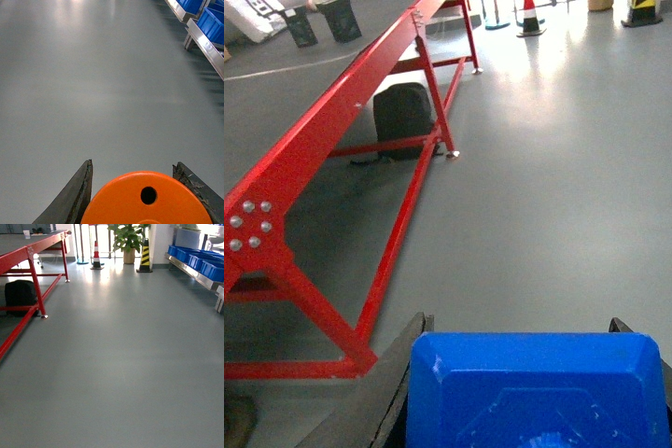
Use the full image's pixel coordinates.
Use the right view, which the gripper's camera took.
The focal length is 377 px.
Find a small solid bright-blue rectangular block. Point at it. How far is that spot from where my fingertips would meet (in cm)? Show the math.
Where the fingertips would meet: at (523, 317), depth ≈ 10.0 cm
Small solid bright-blue rectangular block: at (537, 391), depth ≈ 6.1 cm
Ahead = object depth − fingertip depth = 6.1 − 10.0 = -3.9 cm
Right of the fingertips ≈ -0.1 cm
Down from the fingertips ≈ 0.3 cm
Straight-line distance = √(ahead² + right² + down²) = √((-3.9)² + (-0.1)² + 0.3²) = 3.9 cm
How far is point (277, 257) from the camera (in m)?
0.718
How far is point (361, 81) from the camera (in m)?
1.132
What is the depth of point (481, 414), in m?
0.061
